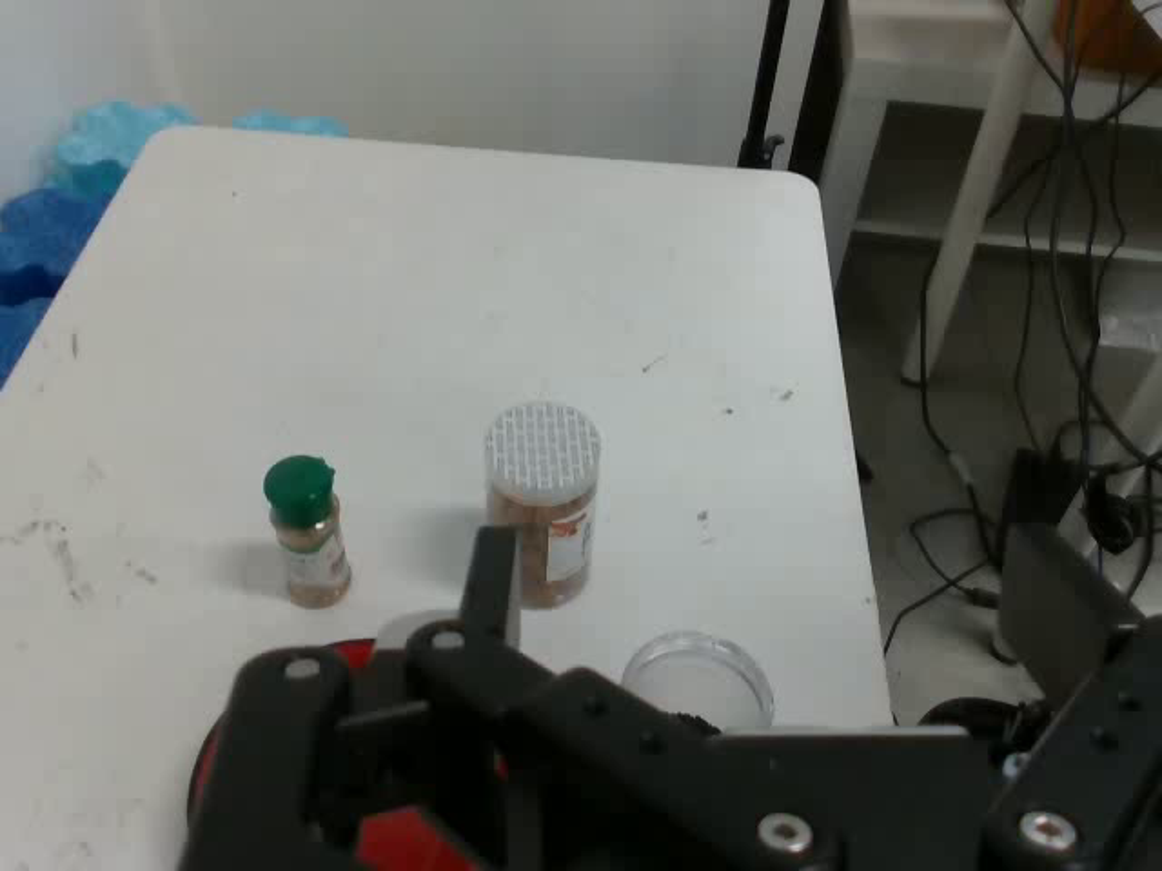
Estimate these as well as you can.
- the jar at <541, 445> aperture needed (cm): 6.0
- the small green-capped spice bottle measured width (cm): 3.2
- range the jar at <541, 445> to the small green-capped spice bottle at <300, 481> (cm): 13.2
